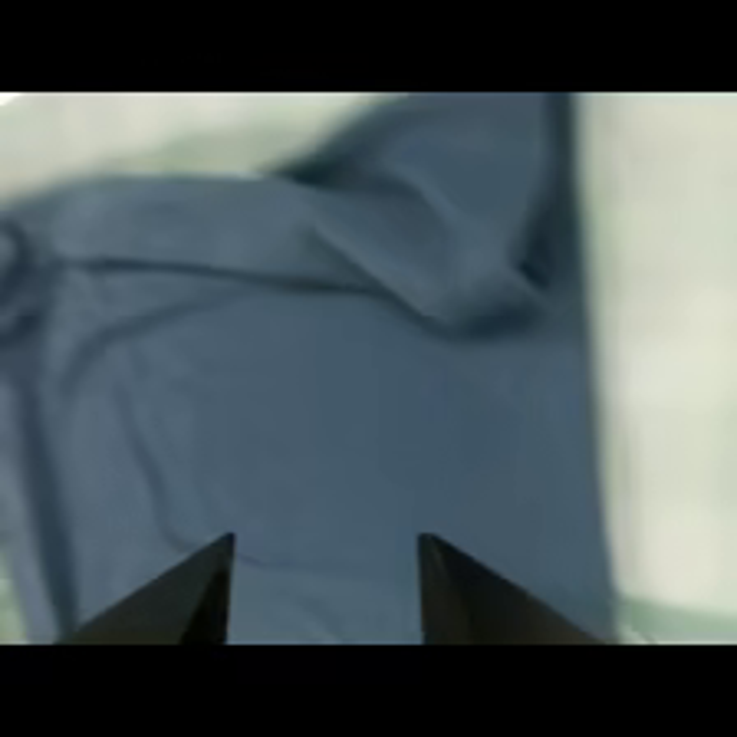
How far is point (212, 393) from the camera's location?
0.41 metres

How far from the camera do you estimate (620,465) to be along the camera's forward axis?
0.28 metres

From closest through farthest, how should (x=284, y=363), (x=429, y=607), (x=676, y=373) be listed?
(x=429, y=607) < (x=676, y=373) < (x=284, y=363)

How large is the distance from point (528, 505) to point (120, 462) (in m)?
0.26

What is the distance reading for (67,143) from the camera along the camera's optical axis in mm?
513

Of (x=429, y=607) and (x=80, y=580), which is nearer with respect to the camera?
(x=429, y=607)

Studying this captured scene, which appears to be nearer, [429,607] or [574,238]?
[429,607]

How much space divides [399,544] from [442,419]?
0.202 ft

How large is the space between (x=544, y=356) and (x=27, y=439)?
352 mm

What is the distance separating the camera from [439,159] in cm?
30.6

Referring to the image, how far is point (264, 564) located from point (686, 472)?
20.4 cm

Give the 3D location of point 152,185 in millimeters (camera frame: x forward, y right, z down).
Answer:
(433, -96, -128)

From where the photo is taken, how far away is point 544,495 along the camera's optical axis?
302 millimetres

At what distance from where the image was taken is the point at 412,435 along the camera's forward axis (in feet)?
1.09

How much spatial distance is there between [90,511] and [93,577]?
4.2cm

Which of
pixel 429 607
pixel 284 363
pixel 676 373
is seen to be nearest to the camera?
pixel 429 607

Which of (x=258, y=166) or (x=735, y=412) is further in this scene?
(x=258, y=166)

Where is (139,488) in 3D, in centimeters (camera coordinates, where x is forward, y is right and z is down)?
(44.5, -10.6, 4.7)

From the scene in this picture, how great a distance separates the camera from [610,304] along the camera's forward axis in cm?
26.7

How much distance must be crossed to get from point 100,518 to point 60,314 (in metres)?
0.13

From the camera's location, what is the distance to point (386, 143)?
32.1cm

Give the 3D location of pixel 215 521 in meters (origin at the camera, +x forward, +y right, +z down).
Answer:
(0.406, -0.056, 0.060)

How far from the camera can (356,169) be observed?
1.107 ft
